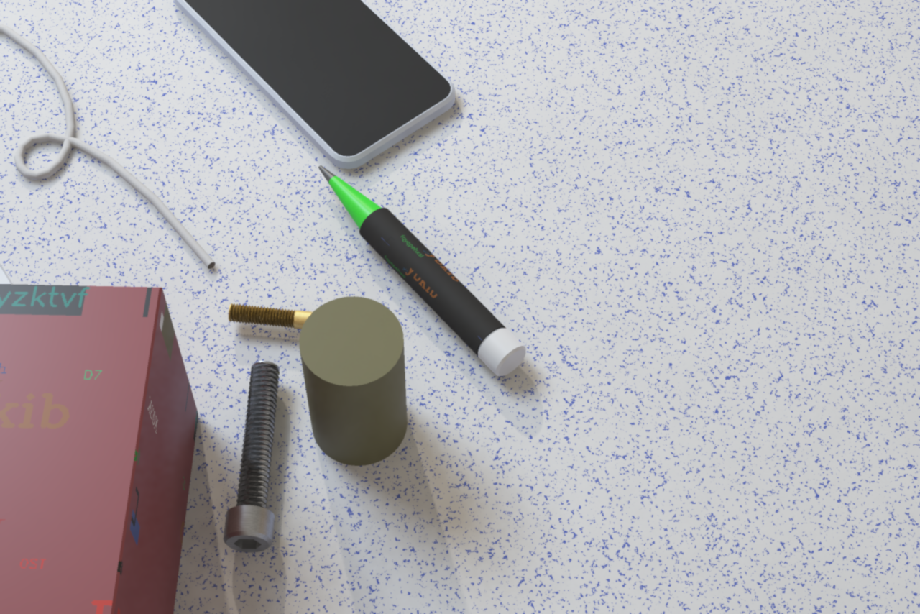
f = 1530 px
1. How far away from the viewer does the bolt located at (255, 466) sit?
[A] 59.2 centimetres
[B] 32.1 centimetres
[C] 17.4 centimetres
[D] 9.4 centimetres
A
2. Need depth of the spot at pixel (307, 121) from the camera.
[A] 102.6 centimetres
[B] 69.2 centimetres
B
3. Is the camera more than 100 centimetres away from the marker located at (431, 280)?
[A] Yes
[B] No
B
